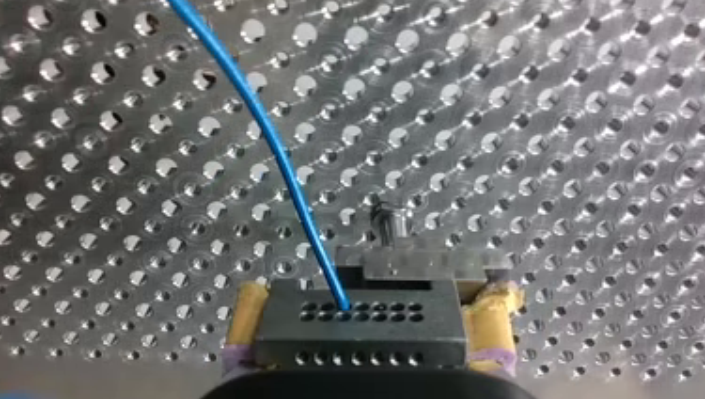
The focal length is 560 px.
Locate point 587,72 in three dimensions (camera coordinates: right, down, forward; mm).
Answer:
(95, -51, 230)

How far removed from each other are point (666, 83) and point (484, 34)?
0.079 meters

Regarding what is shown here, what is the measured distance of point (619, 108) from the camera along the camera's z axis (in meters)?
0.237

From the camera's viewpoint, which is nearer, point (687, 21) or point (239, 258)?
point (687, 21)

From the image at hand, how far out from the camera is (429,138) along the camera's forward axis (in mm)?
243

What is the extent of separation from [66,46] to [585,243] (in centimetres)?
24.0

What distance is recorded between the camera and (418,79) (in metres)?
0.232

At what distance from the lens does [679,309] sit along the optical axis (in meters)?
0.287

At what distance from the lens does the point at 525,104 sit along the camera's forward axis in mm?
236

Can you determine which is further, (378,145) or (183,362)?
(183,362)

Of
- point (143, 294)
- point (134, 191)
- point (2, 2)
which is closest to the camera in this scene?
point (2, 2)

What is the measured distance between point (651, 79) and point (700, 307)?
0.429 ft

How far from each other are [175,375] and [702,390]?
294 mm

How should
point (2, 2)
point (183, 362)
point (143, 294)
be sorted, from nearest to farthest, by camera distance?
point (2, 2) → point (143, 294) → point (183, 362)

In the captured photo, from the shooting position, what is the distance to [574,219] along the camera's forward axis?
0.262 m

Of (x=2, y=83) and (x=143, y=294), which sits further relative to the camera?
(x=143, y=294)

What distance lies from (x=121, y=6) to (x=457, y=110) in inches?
5.40

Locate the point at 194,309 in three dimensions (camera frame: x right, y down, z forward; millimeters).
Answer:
(-80, 56, 288)

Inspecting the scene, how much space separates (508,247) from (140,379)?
0.688 ft

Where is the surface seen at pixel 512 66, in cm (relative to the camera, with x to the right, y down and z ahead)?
(6.4, -5.3, 22.9)

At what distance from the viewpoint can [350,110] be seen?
0.780ft

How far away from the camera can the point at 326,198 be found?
0.846 feet

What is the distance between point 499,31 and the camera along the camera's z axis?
222 mm
